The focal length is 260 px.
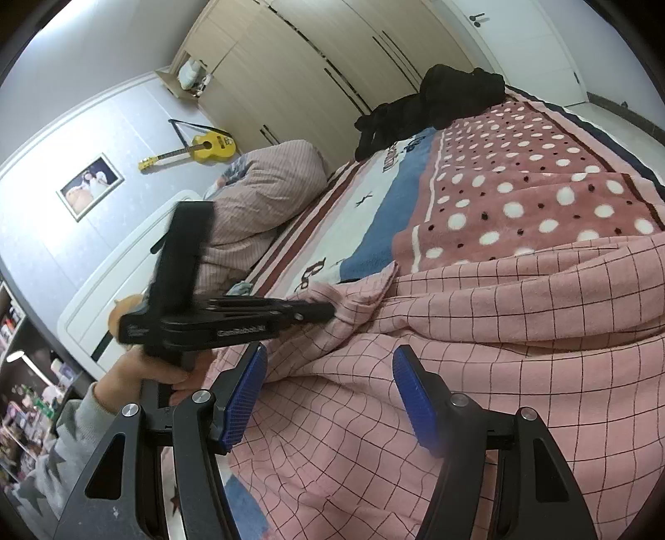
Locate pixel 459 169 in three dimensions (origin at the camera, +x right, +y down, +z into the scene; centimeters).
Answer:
(20.0, -16.9, 31.9)

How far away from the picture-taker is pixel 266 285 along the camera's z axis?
0.543 m

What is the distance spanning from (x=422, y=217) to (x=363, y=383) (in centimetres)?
23.6

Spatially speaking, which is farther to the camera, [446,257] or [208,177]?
[208,177]

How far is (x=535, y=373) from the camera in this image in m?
0.088

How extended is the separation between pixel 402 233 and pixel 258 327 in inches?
7.75

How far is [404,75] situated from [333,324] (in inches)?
70.94

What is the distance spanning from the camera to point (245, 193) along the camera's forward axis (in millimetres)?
782

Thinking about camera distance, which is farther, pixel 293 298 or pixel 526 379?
pixel 293 298

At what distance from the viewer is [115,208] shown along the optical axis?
1.333 metres

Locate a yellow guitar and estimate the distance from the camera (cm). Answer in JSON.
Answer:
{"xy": [204, 150], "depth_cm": 188.1}

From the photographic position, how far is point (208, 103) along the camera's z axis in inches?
72.81

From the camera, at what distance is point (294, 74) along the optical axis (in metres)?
1.434

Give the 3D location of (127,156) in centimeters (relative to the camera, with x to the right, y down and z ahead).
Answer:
(-160.3, -101.7, 140.9)

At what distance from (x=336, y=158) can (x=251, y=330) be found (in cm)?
201.1

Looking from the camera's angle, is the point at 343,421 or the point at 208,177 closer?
the point at 343,421

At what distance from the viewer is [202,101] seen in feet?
6.084

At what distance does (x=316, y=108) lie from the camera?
63.33 inches

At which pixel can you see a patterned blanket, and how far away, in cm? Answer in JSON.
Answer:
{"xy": [520, 200], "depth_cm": 18.7}

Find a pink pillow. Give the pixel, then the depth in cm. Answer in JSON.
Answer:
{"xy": [266, 195], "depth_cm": 79.6}
